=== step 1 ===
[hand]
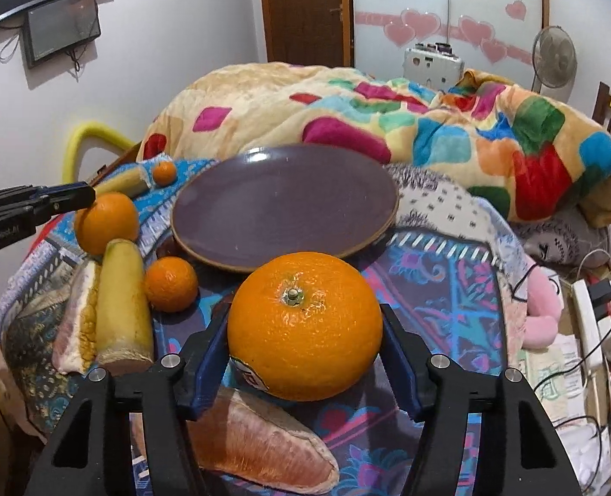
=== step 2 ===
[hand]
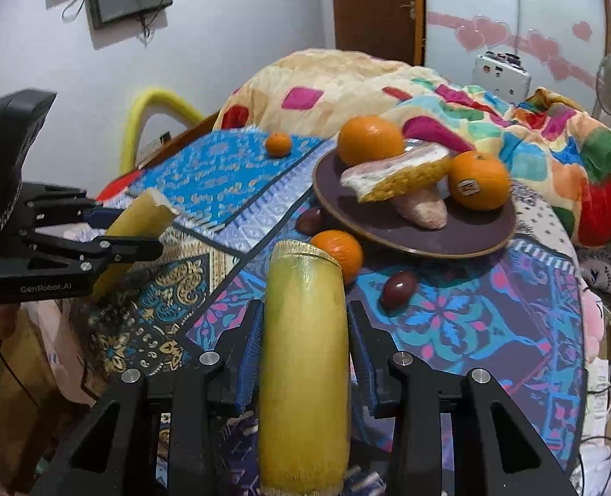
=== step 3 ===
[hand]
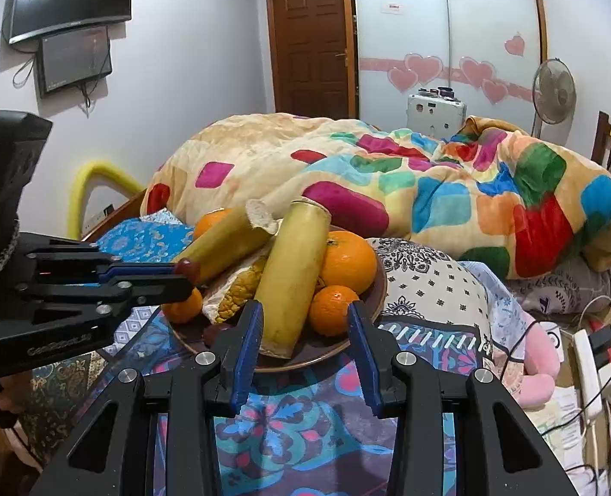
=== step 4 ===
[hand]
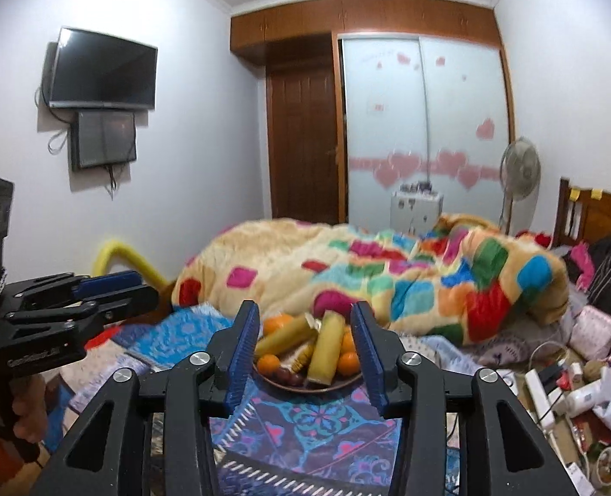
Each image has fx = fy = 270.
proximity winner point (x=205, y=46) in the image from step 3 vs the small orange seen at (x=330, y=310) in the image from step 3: the small orange seen at (x=330, y=310) in the image from step 3
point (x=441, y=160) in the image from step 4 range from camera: 188.2 cm
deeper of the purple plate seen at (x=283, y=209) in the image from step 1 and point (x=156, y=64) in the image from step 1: point (x=156, y=64) in the image from step 1
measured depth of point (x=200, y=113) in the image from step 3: 166.1 cm
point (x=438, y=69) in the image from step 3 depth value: 139.5 cm
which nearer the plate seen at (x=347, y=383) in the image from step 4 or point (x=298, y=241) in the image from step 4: the plate seen at (x=347, y=383) in the image from step 4
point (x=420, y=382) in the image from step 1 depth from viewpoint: 6.6 cm
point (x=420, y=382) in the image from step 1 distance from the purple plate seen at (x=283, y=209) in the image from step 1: 18.5 cm
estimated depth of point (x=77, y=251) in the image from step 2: 11.2 cm
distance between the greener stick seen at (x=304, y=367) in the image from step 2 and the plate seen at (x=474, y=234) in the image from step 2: 17.5 cm
